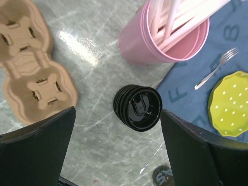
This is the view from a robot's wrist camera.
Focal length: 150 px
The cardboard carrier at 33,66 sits 24.7 centimeters from the camera.
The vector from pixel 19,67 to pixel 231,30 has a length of 52.2 centimeters.
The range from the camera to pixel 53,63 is 25.4 centimeters.
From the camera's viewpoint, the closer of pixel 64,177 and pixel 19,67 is pixel 19,67.
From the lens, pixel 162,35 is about 27.0 centimeters away.
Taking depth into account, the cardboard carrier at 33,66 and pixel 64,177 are 26.6 centimeters apart.
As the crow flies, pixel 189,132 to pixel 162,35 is 22.5 centimeters.
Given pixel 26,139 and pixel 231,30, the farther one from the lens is pixel 231,30.
